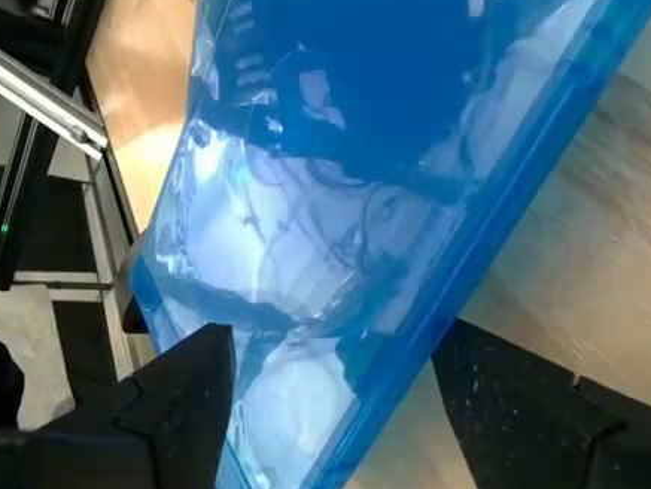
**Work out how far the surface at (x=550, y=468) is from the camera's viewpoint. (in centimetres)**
It's roughly 6.9 centimetres from the lens.

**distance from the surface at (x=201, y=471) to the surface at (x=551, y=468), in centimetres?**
Approximately 5.2 centimetres.

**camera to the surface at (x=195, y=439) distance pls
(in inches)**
About 2.9 inches.

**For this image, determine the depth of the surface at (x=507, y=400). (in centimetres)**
About 7.9 centimetres from the camera.

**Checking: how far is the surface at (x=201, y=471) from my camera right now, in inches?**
3.0 inches, roughly.

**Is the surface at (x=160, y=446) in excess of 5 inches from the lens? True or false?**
false

